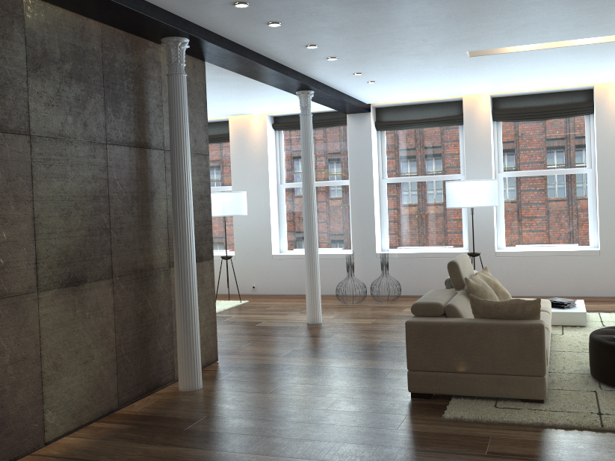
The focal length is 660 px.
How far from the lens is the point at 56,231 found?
4508mm

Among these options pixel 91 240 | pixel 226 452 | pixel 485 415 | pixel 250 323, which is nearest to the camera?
pixel 226 452

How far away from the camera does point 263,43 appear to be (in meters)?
6.13

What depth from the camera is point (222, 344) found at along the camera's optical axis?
7334 mm

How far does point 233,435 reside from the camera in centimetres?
440

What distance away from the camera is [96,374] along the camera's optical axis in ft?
15.9

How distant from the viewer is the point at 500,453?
3.84 meters

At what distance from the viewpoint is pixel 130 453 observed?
13.7 feet

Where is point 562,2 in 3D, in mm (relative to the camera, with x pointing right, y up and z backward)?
(2003, 1791, -5088)

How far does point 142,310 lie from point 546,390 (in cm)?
314

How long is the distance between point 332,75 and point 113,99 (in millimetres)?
3333

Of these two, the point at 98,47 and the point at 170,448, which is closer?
the point at 170,448

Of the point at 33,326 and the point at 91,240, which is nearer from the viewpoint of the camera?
the point at 33,326

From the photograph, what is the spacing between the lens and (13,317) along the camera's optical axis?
4154mm

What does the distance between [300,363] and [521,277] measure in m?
4.70

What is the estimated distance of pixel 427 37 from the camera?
20.0 ft

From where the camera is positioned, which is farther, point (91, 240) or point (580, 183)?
point (580, 183)

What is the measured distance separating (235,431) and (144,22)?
301 cm

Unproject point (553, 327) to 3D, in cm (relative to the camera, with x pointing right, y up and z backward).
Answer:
(272, -108, -726)

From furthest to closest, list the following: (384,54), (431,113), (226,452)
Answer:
1. (431,113)
2. (384,54)
3. (226,452)

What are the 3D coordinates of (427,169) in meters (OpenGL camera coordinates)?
(1.91, 0.97, -10.42)

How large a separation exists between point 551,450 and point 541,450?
0.05 metres

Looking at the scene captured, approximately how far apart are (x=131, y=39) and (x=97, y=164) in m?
1.12
